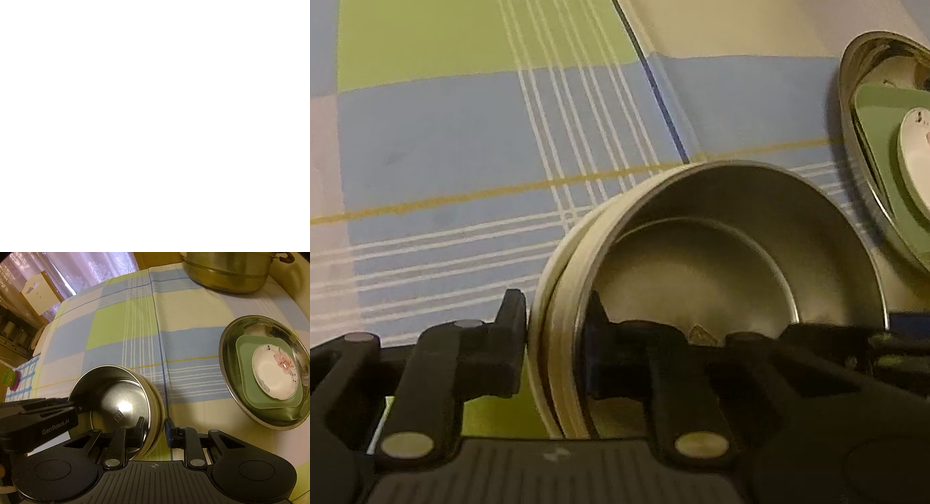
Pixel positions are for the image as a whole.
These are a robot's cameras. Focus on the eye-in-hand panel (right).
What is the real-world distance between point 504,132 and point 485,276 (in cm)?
7.6

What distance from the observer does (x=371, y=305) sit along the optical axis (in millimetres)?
198

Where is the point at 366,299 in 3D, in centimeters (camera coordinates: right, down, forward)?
(-10.8, 2.3, 19.8)

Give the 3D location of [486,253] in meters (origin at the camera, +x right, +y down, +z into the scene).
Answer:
(-0.060, 0.001, 0.223)

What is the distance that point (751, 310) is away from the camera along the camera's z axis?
194 millimetres

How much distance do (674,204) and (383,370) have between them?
0.117 metres

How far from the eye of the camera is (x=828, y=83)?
1.096ft

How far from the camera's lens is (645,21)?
0.985 ft

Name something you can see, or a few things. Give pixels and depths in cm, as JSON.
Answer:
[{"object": "checked tablecloth", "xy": [433, 21], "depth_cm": 25.3}, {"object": "cream bowl", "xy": [730, 251], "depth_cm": 19.2}, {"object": "steel plate", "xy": [858, 89], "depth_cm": 31.5}]

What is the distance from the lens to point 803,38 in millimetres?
345

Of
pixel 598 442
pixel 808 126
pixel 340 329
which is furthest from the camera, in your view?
pixel 808 126

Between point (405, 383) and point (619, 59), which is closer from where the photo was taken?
point (405, 383)

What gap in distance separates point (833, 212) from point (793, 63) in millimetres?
205

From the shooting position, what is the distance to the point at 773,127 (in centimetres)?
30.0

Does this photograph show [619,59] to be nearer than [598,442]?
No

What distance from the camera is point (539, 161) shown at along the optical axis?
0.246m

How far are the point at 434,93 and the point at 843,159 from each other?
0.845 ft

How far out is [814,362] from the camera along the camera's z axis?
0.089 meters
